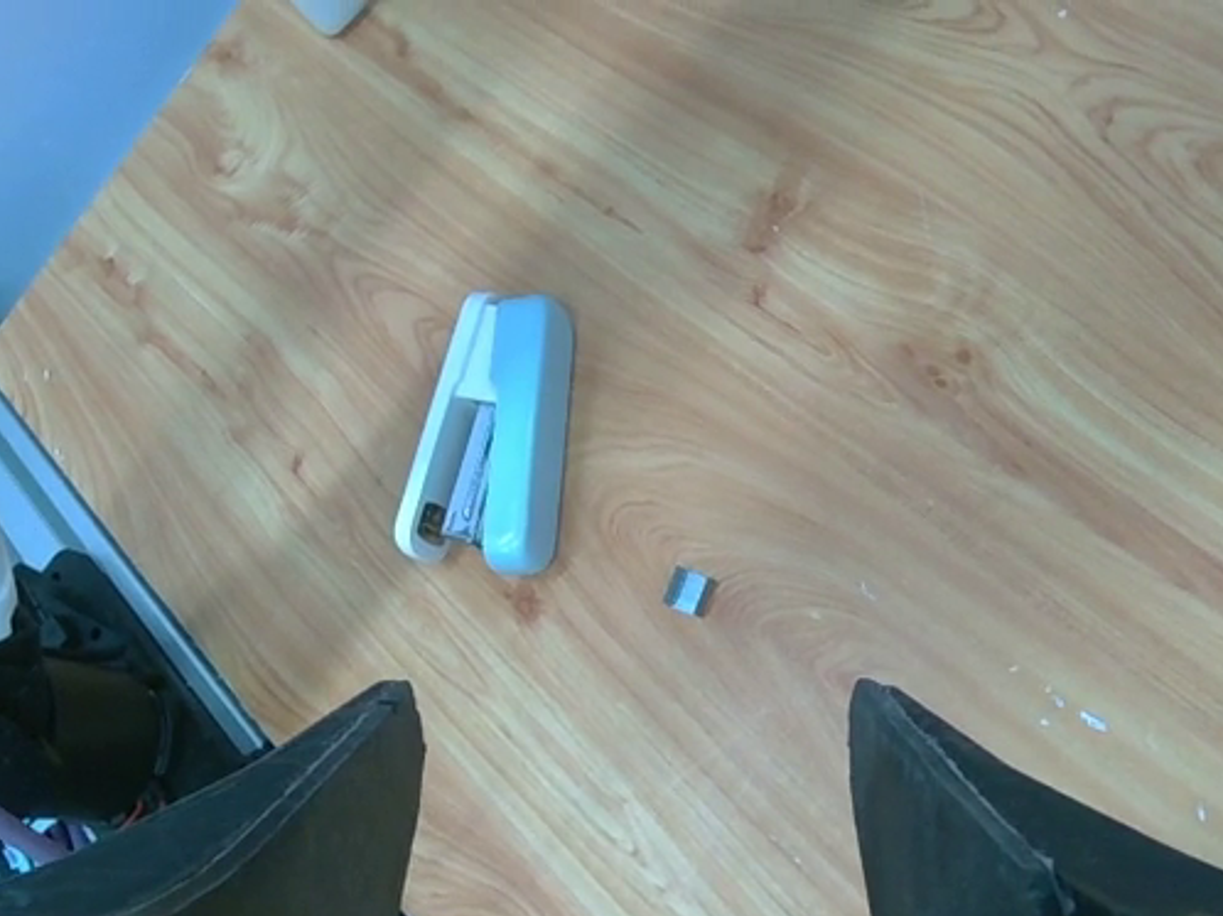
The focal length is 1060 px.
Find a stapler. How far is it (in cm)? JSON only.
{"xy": [487, 465], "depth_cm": 38.8}
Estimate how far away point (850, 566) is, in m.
0.352
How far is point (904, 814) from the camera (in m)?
0.117
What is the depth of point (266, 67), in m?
0.509
